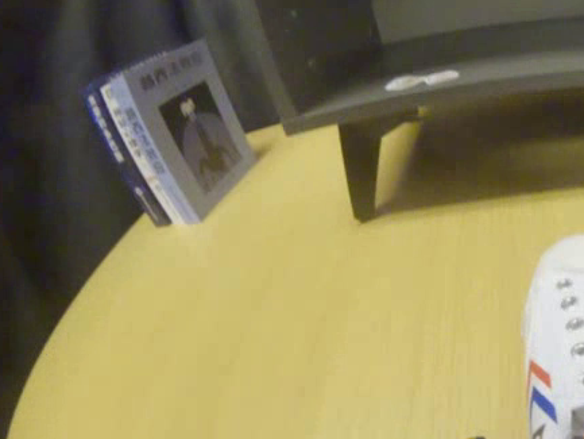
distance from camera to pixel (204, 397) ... 12.7 in
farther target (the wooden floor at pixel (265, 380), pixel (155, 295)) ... pixel (155, 295)
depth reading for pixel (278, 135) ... 31.7 in
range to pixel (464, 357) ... 9.2 in
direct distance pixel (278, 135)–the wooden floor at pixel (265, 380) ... 22.9 in
